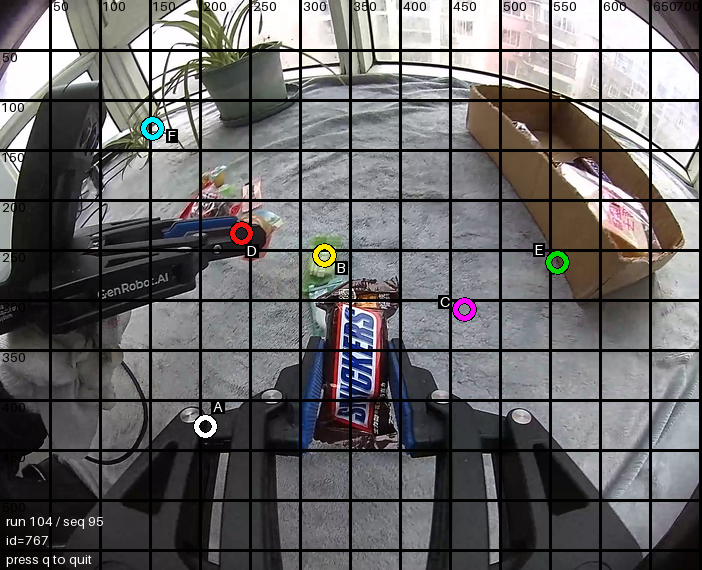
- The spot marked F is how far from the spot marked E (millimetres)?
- about 904 millimeters
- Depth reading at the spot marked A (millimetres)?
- about 63 millimeters
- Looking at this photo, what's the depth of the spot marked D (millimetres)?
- about 157 millimeters
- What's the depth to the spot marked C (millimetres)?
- about 169 millimeters
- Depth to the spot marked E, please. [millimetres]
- about 174 millimeters
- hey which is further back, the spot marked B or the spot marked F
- the spot marked F
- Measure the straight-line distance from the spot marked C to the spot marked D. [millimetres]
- about 151 millimeters
